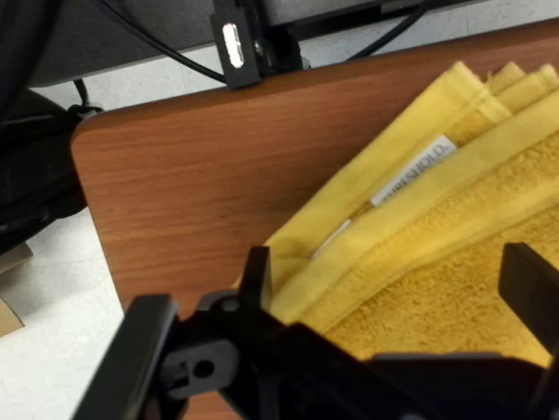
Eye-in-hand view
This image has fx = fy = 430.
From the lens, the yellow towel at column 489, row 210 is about 166 mm away.
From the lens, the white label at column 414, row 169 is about 172 mm away.
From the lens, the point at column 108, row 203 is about 229 mm away.
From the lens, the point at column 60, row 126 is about 903 mm away.
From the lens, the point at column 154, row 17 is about 238 mm away.
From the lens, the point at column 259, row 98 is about 193 mm away.
